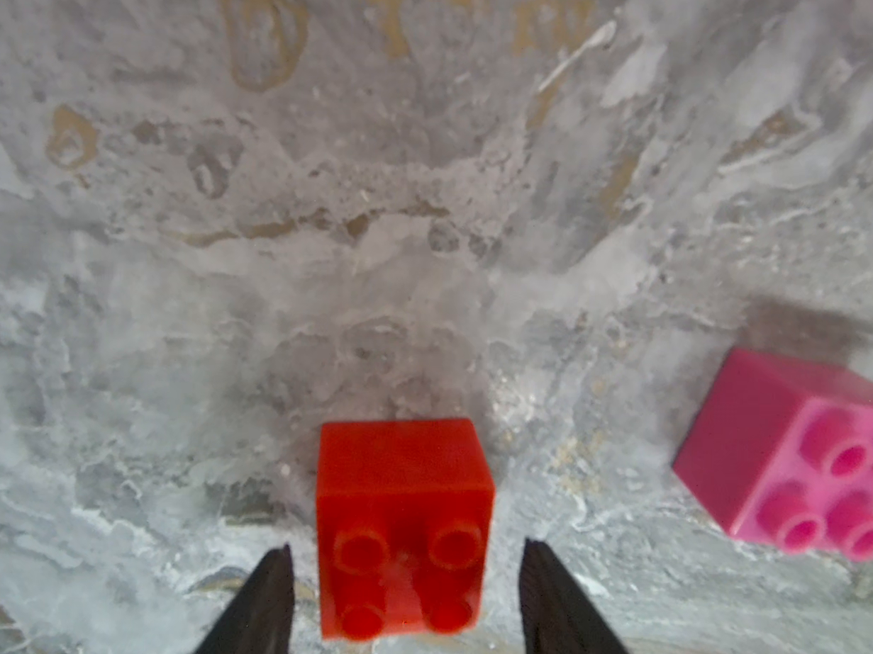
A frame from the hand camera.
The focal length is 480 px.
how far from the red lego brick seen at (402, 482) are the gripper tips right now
2.5 cm
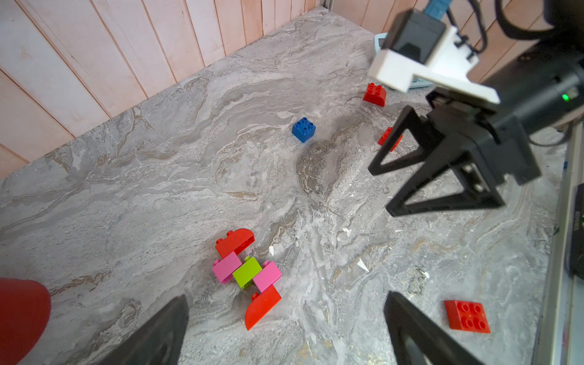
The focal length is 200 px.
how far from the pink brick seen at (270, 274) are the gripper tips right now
16.3 cm
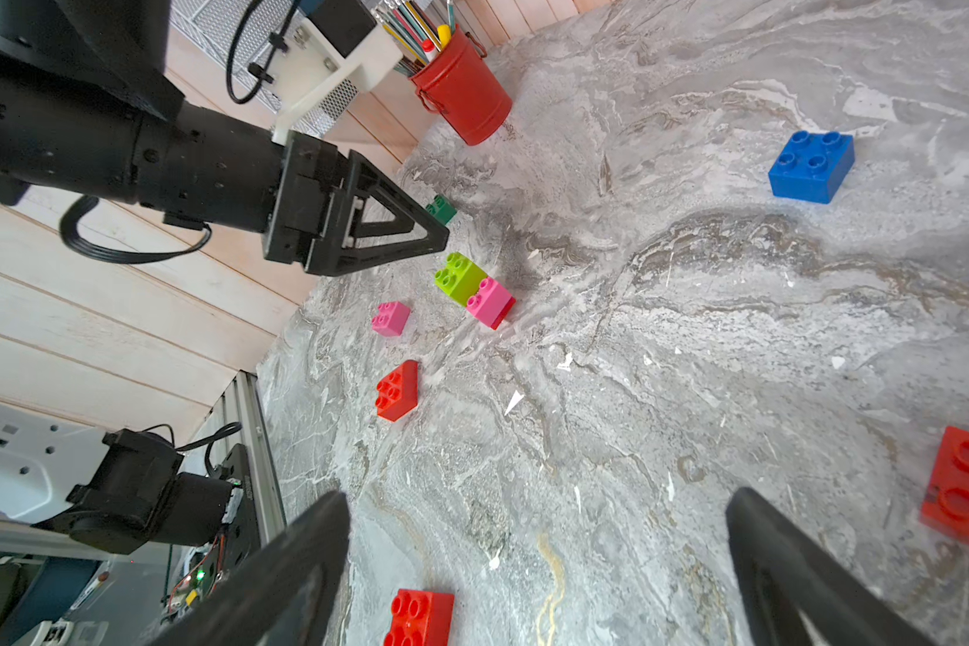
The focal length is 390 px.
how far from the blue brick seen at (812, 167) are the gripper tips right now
23.0 cm
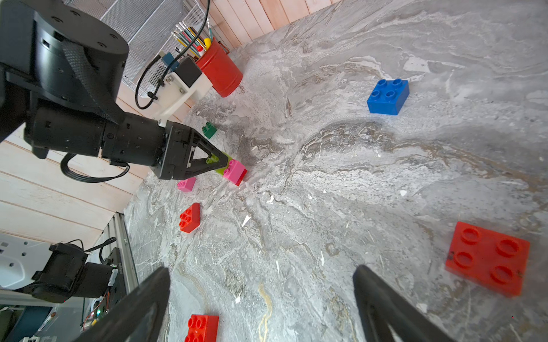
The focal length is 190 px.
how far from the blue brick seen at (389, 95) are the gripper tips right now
23.2 cm
